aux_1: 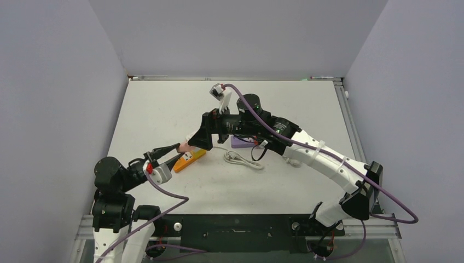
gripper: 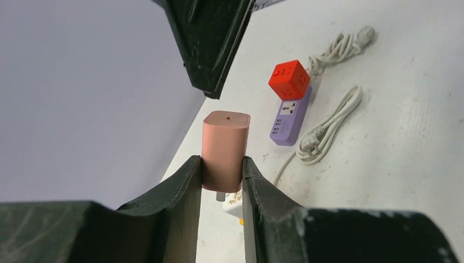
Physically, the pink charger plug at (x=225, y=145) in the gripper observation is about 5 cm in length.
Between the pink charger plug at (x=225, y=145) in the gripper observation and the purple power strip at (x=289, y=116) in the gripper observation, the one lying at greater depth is the purple power strip.
